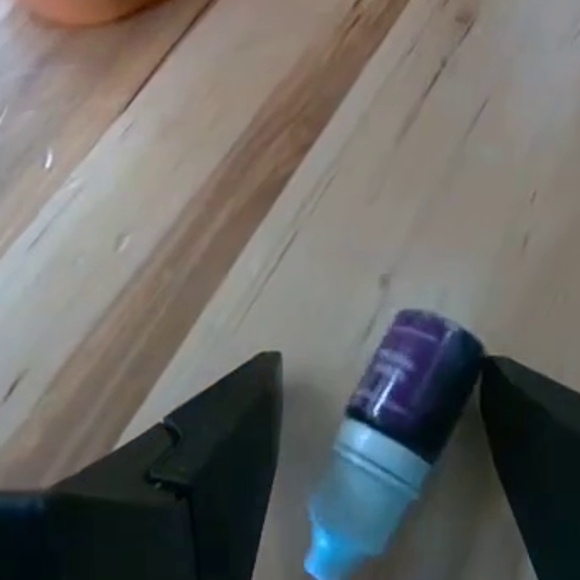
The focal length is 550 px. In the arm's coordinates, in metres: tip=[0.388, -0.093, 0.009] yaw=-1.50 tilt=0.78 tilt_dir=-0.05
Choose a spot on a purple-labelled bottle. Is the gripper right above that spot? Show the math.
Purple-labelled bottle: at (402, 411)
Where the gripper would land: (392, 384)
Gap right in the image ≈ -0.001 m
Gap up in the image ≈ -0.008 m
Image right, in the arm's axes = (cos(yaw), sin(yaw)) = (cos(-1.50), sin(-1.50)) = (0.071, -0.997)
Image up, in the arm's axes = (-sin(yaw), cos(yaw)) = (0.997, 0.071)
Move = gap right · image right + gap up · image up = -0.001 · (0.071, -0.997) + (-0.008) · (0.997, 0.071) = (-0.008, 0.000) m
Goal = tip + move = (0.388, -0.093) + (-0.008, 0.000) = (0.380, -0.093) m
Distance to move = √((-0.008)² + 0.000²) = 0.008 m
Lined up (within 0.02 m)? 0.008 < 0.02, so yes
